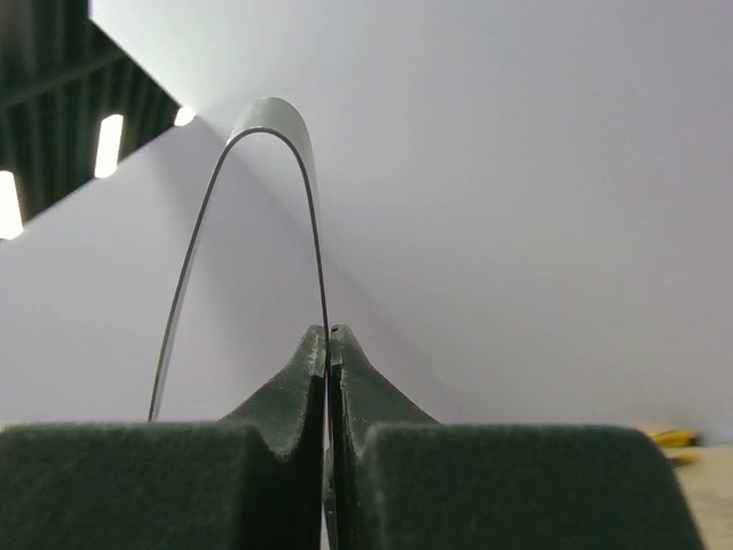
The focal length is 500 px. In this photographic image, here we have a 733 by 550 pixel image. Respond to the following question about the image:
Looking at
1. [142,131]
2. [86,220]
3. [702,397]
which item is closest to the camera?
[702,397]

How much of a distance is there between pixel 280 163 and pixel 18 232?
0.454 m

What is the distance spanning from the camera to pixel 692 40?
47.3 centimetres

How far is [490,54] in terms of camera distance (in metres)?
0.591

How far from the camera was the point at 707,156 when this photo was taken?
1.712 ft

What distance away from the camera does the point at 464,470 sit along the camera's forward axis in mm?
33

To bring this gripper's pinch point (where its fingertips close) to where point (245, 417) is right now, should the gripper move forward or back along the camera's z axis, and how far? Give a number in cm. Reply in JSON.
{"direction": "back", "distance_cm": 7.1}

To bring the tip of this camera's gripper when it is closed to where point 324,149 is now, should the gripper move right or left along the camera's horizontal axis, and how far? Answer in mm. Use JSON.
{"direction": "left", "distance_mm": 61}

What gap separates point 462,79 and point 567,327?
388 millimetres

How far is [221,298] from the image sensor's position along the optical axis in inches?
34.49

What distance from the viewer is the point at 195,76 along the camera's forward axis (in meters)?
0.943

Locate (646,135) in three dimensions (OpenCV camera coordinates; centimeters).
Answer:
(29.5, -14.7, 54.4)

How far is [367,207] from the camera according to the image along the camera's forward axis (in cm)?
87.2

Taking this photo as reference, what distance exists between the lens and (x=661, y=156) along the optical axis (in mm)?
547

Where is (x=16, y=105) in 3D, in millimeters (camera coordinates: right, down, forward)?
(-1435, -694, 1940)

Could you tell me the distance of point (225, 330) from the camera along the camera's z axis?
859mm

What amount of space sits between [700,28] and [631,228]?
222 millimetres

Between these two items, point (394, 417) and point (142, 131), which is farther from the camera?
point (142, 131)

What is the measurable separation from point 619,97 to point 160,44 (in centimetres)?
83.2

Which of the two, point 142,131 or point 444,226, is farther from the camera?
point 142,131

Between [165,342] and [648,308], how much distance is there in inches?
27.63

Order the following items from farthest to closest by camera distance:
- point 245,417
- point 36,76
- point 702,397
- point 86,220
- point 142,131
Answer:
1. point 142,131
2. point 36,76
3. point 86,220
4. point 702,397
5. point 245,417

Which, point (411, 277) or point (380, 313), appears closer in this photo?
point (411, 277)

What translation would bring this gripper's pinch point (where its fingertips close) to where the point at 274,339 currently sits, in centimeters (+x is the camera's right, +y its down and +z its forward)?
(-15.7, 10.0, 74.7)

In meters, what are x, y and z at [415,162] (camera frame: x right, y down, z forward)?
(0.071, -0.168, 0.750)

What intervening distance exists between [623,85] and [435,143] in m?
0.245

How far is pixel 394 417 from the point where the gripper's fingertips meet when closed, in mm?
71
